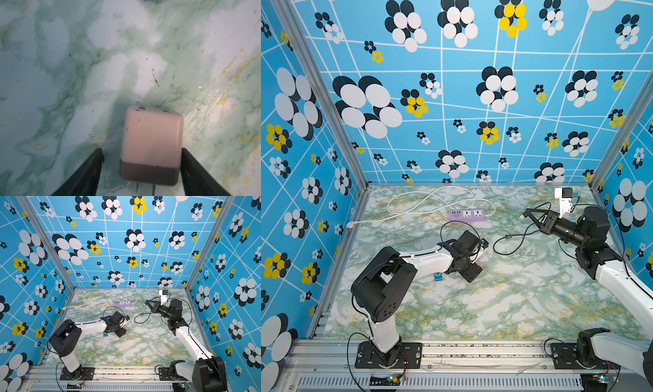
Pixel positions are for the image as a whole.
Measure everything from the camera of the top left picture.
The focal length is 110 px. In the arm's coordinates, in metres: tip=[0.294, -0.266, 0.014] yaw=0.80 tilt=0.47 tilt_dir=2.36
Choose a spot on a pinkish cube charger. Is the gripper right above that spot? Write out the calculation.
Pinkish cube charger: pixel (151, 144)
Spot straight below the gripper: (138, 154)
Error right in the picture ≈ 0.008 m
Error up in the picture ≈ 0.019 m
Picture right, in the arm's axes = (cos(yaw), sin(yaw)) = (cos(0.80), sin(0.80)) = (0.697, 0.717)
Picture up, in the arm's axes = (-sin(yaw), cos(yaw)) = (-0.717, 0.697)
Move = error right × picture right + error up × picture up = 0.008 × (0.697, 0.717) + 0.019 × (-0.717, 0.697) = (-0.008, 0.019) m
Target = tip + move = (0.294, -0.266) + (-0.008, 0.019) = (0.286, -0.247) m
Distance to move = √((-0.008)² + 0.019²) = 0.021 m
Lined up (within 0.02 m)? 0.021 ≥ 0.02, so no
